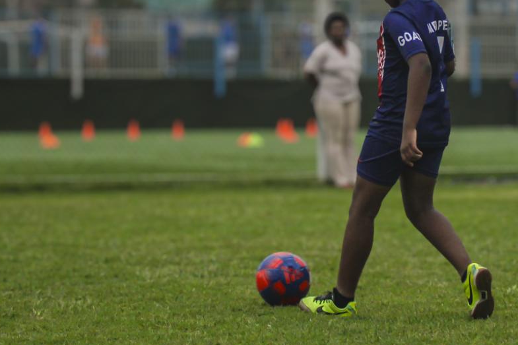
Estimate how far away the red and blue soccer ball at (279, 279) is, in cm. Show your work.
Edges: (255, 279), (310, 279)
Physical span ≈ 29.0 cm
Span in the image = 310 - 255 = 55 px
Focal length ≈ 1160 px
Depth = focal length * physical span / span in the image = 1160 * 29.0 / 55 = 611.6 cm
